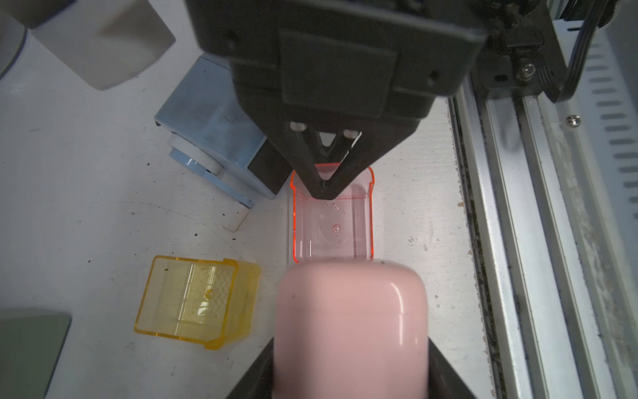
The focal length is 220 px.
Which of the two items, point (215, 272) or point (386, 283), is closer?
point (386, 283)

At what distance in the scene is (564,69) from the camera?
171 mm

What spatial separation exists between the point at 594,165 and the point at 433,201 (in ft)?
0.395

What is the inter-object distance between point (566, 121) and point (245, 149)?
24.0cm

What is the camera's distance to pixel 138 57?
0.081 meters

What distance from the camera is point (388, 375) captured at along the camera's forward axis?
6.9 cm

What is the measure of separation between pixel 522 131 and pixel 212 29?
0.739 feet

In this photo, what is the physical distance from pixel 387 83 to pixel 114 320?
0.232 meters

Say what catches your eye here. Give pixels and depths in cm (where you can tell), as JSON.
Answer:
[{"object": "blue sharpener", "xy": [213, 138], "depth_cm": 13.6}, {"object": "clear red tray", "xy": [331, 225]}, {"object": "pink sharpener", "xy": [353, 321], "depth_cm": 7.1}]

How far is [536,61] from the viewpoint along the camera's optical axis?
0.573 feet

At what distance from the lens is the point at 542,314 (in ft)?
0.490

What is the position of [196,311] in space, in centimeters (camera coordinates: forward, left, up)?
(16.1, 10.2, -6.6)

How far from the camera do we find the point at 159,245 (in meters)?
0.175

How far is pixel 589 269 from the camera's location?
0.150 meters

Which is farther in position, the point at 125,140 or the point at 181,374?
the point at 125,140

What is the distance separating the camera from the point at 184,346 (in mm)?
157

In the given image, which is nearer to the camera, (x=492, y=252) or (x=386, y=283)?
(x=386, y=283)

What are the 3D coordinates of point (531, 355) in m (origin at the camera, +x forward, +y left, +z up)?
(0.145, -0.126, -0.086)
